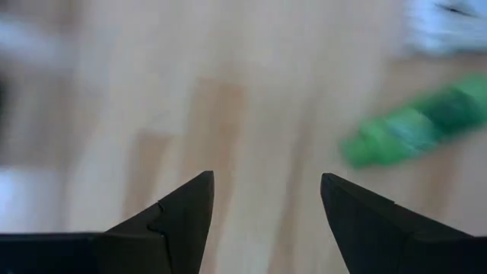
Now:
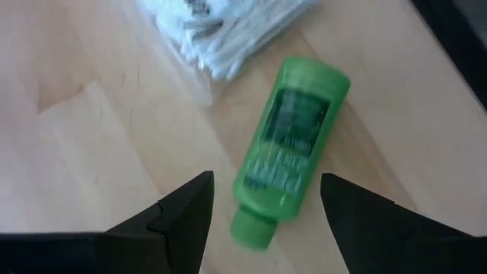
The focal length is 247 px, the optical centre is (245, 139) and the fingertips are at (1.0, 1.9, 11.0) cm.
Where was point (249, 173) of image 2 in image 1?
[392, 125]
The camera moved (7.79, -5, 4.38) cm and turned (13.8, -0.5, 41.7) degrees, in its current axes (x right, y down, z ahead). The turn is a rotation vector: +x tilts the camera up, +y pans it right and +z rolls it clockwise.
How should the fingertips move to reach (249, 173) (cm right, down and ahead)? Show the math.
Match in image 1: (392, 125)
Lens distortion: small
Corrected for the turn = (392, 125) rotated by (-13.8, 0.5, -41.7) degrees = (365, 87)
Shift in x = 365 - 249 = 116 px
Pixels from centre = 365 - 245 = 120 px
Depth = (focal length * move right - pixels from centre * move ahead) / shift = (247 * 7.79 - 120 * 4.38) / 116 = (1924.13 - 525.6) / 116 = 1398.53 / 116 = 12.1 cm
Right of the camera = (x - centre x) * depth / focal length = (249 - 245) * 12.1 / 247 = 0.2 cm
Down from the camera = (y - centre y) * depth / focal length = (173 - 139) * 12.1 / 247 = 1.7 cm
Offset = (right, down, depth) - fingertips = (0.2, 1.7, 12.1) - (1.0, 1.9, 11.0) = (-0.8, -0.2, 1.1) cm
Would the fingertips close on that exact spot? maybe
